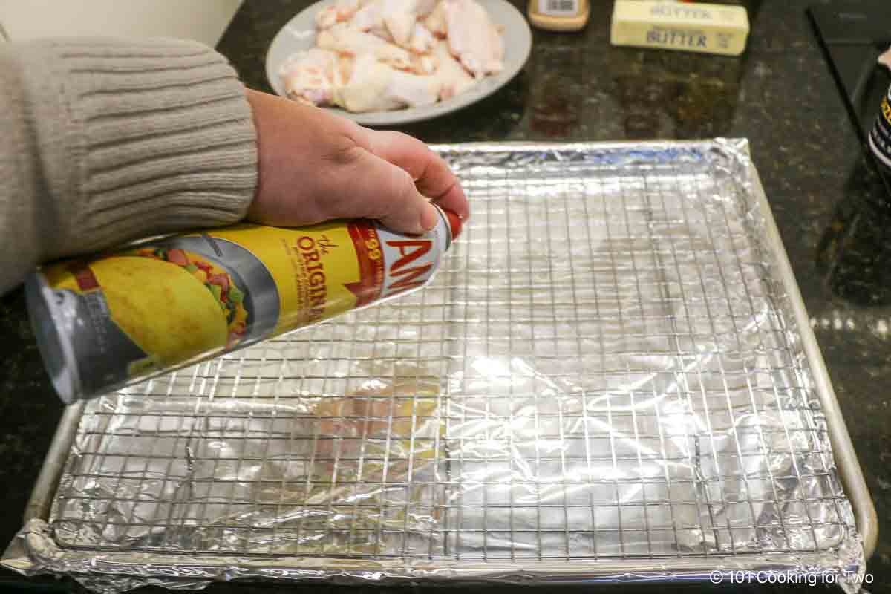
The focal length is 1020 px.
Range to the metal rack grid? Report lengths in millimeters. About 606 mm from the camera.
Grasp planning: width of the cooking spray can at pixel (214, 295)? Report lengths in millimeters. Best guess: 55 mm.
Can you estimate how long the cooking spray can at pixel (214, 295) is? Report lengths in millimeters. Somewhere around 201 mm.
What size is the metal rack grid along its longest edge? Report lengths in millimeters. Approximately 439 mm.
